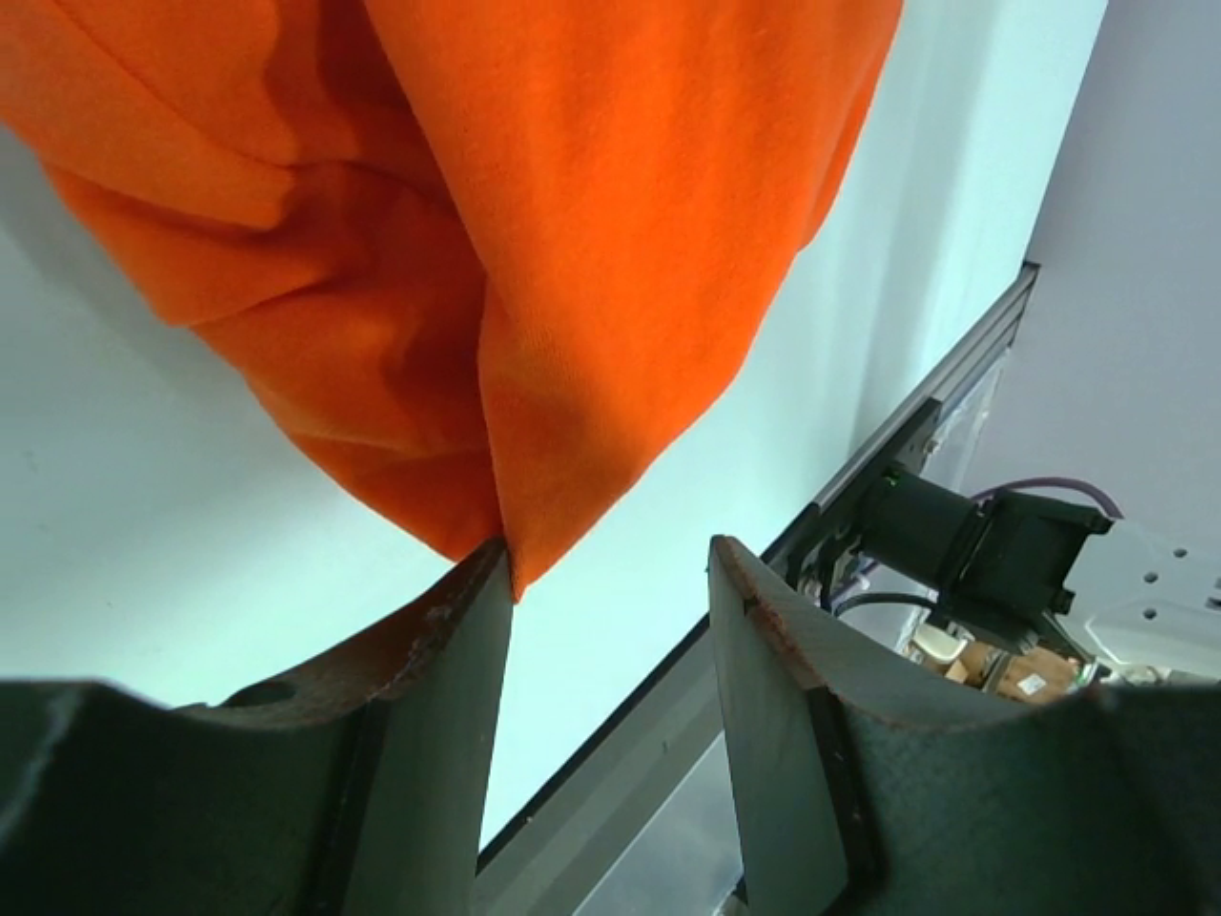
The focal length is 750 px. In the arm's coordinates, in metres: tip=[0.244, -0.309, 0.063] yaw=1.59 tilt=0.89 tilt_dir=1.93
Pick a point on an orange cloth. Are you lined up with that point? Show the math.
Orange cloth: at (573, 229)
Spot straight below the gripper: (428, 447)
Offset right in the picture ≈ -0.006 m (measured parallel to the ground, though from here the point appears right of the landing spot)
Offset up in the picture ≈ 0.066 m
Picture right, in the arm's axes = (cos(yaw), sin(yaw)) = (cos(1.59), sin(1.59)) = (-0.019, 1.000)
Picture up, in the arm's axes = (-sin(yaw), cos(yaw)) = (-1.000, -0.019)
Move = offset right · picture right + offset up · picture up = -0.006 · (-0.019, 1.000) + 0.066 · (-1.000, -0.019) = (-0.066, -0.007) m
Goal = tip + move = (0.244, -0.309) + (-0.066, -0.007) = (0.178, -0.316) m
Length of the move = √((-0.066)² + (-0.007)²) = 0.066 m
Lined up (within 0.02 m)? 0.066 ≥ 0.02, so no
